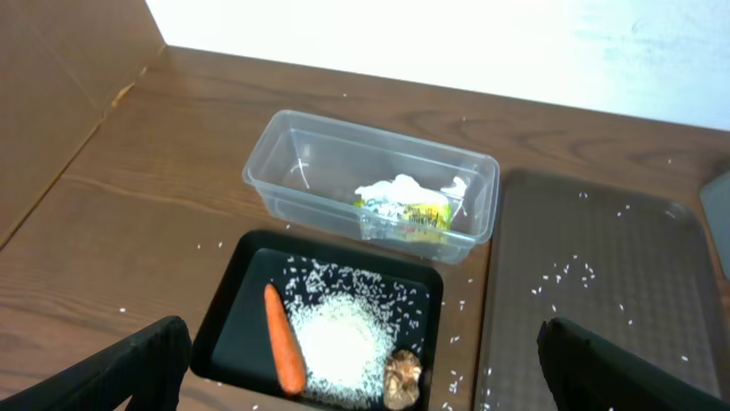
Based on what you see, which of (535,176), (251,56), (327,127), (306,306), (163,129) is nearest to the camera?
(306,306)

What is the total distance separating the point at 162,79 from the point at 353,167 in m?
0.435

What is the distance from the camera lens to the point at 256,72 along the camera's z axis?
72.2 centimetres

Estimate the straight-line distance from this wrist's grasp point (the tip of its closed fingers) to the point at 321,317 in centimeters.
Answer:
39.8

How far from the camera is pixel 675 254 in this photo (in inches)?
20.76

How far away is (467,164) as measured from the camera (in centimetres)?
50.8

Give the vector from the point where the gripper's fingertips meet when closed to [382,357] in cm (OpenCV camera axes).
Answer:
(1.9, 15.0, 35.3)

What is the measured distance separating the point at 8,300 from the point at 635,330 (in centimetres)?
81.9

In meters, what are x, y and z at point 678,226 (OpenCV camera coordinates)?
(0.466, 0.031, 0.551)

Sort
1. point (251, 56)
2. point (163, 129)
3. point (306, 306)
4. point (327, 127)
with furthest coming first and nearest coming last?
point (251, 56), point (163, 129), point (327, 127), point (306, 306)

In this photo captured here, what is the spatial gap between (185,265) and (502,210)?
46.6 cm

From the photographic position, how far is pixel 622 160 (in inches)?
24.38

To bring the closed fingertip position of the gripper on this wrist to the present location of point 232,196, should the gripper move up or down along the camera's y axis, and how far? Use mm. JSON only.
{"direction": "up", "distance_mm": 47}

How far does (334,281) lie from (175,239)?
0.797ft

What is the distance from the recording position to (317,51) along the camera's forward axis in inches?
27.65

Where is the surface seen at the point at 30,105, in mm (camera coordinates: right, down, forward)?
(-485, -144, 526)

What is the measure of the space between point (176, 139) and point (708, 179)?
89.0cm

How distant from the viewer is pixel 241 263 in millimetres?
502

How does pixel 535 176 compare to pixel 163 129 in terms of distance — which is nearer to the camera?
pixel 535 176

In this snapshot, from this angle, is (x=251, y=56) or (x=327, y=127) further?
(x=251, y=56)

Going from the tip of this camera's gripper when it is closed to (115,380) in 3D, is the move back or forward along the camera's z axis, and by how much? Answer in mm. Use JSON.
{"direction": "back", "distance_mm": 27}

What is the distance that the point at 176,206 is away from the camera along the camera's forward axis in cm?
56.2

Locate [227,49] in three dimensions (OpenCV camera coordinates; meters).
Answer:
(-0.283, -0.314, 0.742)

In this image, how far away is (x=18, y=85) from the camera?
507 millimetres

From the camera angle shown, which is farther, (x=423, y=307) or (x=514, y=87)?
(x=514, y=87)

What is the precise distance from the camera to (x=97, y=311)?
47.9 cm

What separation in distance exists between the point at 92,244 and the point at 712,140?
1022 millimetres
